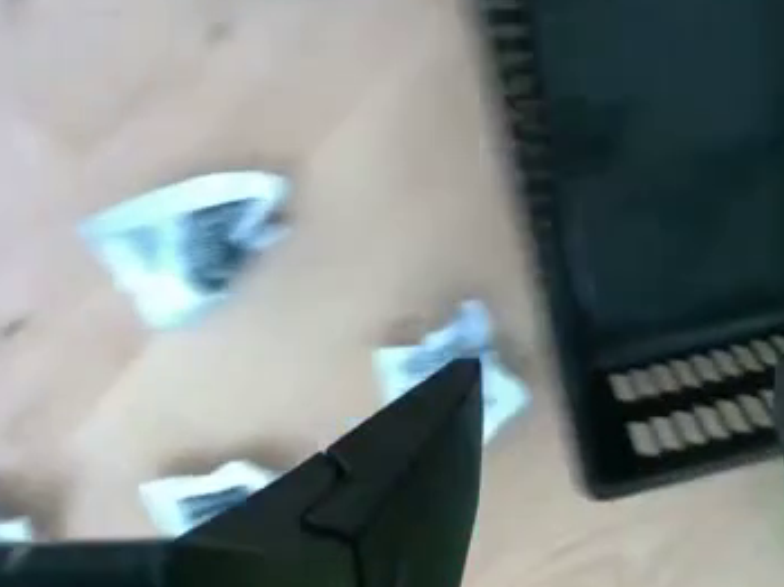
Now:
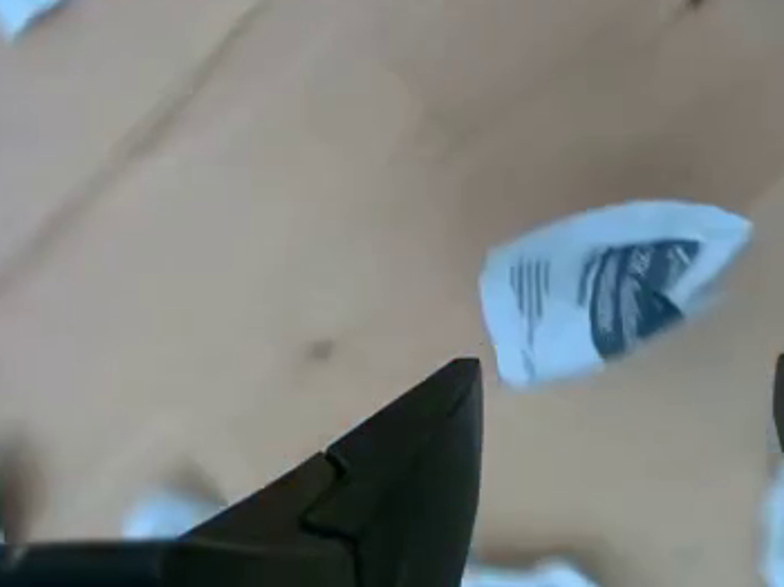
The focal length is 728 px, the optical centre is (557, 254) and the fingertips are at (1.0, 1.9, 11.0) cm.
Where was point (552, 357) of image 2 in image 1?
[180, 299]
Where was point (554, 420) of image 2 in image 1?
[201, 347]
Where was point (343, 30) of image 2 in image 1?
out of view
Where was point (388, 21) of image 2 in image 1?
[1, 80]
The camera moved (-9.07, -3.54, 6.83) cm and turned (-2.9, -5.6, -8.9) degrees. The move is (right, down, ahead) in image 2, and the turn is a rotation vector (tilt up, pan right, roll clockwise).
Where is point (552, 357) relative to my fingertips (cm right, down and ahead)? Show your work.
Same point in image 1: (180, 299)
Lens distortion: small
With the camera's turn undone = (180, 299) rotated by (2.9, 5.6, 8.9) degrees = (266, 210)
Disparity in x = 266 - 552 = -286 px
Pixels from centre = 266 - 557 = -291 px
Depth = (focal length * move right - pixels from centre * move ahead) / disparity = (728 * (-9.07) - (-291) * 6.83) / (-286) = (-6602.96 - (-1987.53)) / (-286) = -4615.43 / (-286) = 16.1 cm
Right of the camera = (x - centre x) * depth / focal length = (552 - 557) * 16.1 / 728 = -0.1 cm
Down from the camera = (y - centre y) * depth / focal length = (357 - 254) * 16.1 / 728 = 2.3 cm
Offset = (right, down, depth) - fingertips = (-0.1, 2.3, 16.1) - (1.0, 1.9, 11.0) = (-1.1, 0.4, 5.1) cm
Between the fingers? no
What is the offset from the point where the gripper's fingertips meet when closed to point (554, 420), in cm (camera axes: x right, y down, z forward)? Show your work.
Same point in image 1: (201, 347)
Lens distortion: small
With the camera's turn undone = (201, 347) rotated by (2.9, 5.6, 8.9) degrees = (279, 259)
Disparity in x = 279 - 554 = -275 px
Pixels from centre = 279 - 557 = -278 px
Depth = (focal length * move right - pixels from centre * move ahead) / disparity = (728 * (-9.07) - (-278) * 6.83) / (-275) = (-6602.96 - (-1898.74)) / (-275) = -4704.22 / (-275) = 17.1 cm
Right of the camera = (x - centre x) * depth / focal length = (554 - 557) * 17.1 / 728 = -0.1 cm
Down from the camera = (y - centre y) * depth / focal length = (420 - 254) * 17.1 / 728 = 3.9 cm
Offset = (right, down, depth) - fingertips = (-0.1, 3.9, 17.1) - (1.0, 1.9, 11.0) = (-1.1, 2.0, 6.1) cm
Between the fingers? no
